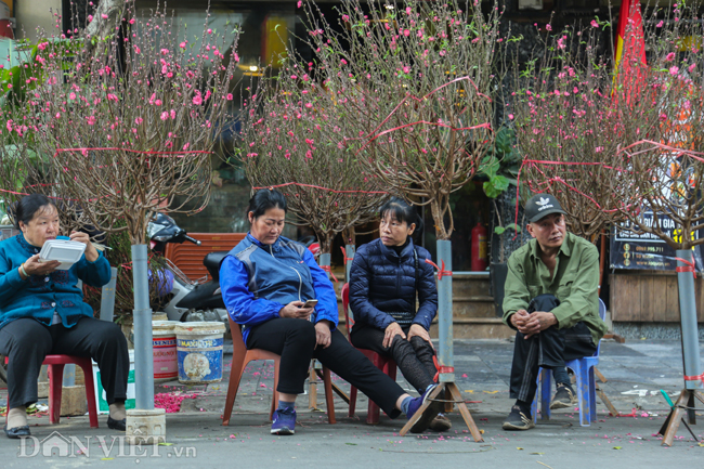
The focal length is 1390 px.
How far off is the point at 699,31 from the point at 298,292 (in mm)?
4727

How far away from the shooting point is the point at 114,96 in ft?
25.6

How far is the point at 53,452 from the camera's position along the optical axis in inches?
286

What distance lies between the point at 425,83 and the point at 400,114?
0.23m

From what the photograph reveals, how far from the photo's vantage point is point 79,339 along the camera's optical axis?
8.44 meters

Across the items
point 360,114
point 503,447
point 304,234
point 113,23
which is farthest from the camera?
point 304,234

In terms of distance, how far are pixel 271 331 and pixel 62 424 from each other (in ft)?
5.21

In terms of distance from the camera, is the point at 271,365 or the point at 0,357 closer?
the point at 0,357

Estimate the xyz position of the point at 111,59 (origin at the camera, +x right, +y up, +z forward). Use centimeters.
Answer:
(-162, 118, 933)

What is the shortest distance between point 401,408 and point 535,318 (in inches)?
39.3

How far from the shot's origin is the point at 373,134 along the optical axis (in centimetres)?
848

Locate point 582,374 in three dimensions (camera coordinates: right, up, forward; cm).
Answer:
(146, -89, 882)

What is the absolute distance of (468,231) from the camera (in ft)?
68.3

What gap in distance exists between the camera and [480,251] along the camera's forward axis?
2052 centimetres

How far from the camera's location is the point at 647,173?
9086mm

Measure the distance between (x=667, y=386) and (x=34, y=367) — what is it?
618 cm

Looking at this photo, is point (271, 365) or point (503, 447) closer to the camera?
point (503, 447)

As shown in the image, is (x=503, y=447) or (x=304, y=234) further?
(x=304, y=234)

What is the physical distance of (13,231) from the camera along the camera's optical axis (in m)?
11.6

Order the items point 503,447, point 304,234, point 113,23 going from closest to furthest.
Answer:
point 503,447 → point 113,23 → point 304,234

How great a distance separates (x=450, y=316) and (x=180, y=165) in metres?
1.84

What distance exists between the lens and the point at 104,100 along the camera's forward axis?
8.23 meters

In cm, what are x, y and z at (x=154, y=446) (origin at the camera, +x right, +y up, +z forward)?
(-107, -115, 750)
